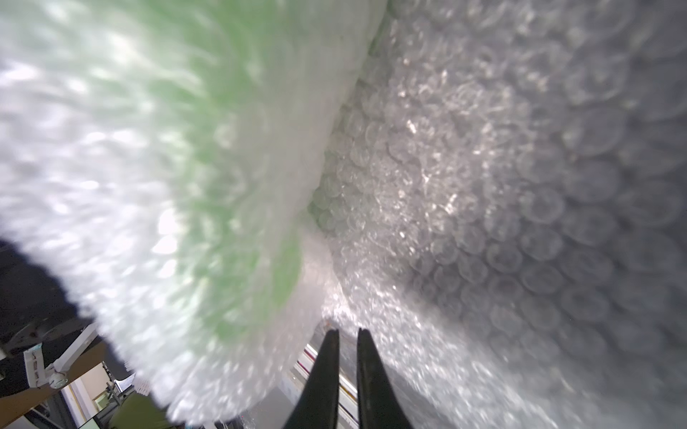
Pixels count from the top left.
deeper of the spot at x=484, y=92 and the spot at x=450, y=386: the spot at x=450, y=386
depth of the spot at x=602, y=310: 0.068 m
estimated depth of the spot at x=378, y=208: 0.101 m
the spot at x=387, y=50 z-depth: 0.075 m
lens-to-spot at x=365, y=410 distance: 0.064 m
the spot at x=589, y=150 distance to camera: 0.057 m
line length the spot at x=450, y=386 to the spot at x=378, y=208: 0.087 m
